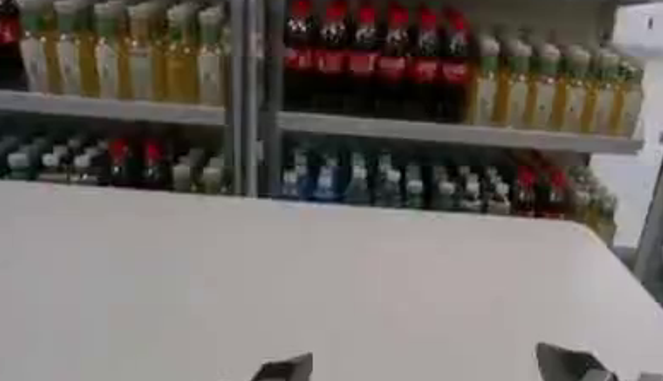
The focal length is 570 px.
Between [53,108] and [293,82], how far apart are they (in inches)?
20.11

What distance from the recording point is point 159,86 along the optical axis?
1341 mm

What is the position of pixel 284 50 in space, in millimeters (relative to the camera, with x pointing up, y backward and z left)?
(302, -1296, 97)

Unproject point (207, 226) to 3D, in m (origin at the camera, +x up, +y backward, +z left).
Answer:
(-0.036, -0.572, 0.118)

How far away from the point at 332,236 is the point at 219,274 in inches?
5.01

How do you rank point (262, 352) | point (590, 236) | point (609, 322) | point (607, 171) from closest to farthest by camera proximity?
point (262, 352) < point (609, 322) < point (590, 236) < point (607, 171)

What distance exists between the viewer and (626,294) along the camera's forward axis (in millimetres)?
481

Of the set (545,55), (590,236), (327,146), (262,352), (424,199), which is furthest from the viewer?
(327,146)

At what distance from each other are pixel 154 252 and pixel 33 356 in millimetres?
155

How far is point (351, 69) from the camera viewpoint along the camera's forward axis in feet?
4.274

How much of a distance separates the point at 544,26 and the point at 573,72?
335 mm

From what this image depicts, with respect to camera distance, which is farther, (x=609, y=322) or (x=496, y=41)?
(x=496, y=41)

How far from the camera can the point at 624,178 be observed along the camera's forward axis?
184.0 centimetres

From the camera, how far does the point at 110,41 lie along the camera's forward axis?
1316 mm

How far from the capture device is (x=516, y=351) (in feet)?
1.287

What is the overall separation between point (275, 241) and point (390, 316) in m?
0.158

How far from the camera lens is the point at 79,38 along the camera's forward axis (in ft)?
4.333

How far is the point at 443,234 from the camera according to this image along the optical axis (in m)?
0.583

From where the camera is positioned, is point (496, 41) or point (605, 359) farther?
point (496, 41)

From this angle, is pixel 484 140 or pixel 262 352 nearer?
pixel 262 352

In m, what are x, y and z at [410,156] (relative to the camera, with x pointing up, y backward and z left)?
(0.093, -1.554, -0.220)

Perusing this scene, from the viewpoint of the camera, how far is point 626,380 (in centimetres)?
36.3

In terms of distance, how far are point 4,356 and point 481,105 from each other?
1.119 m
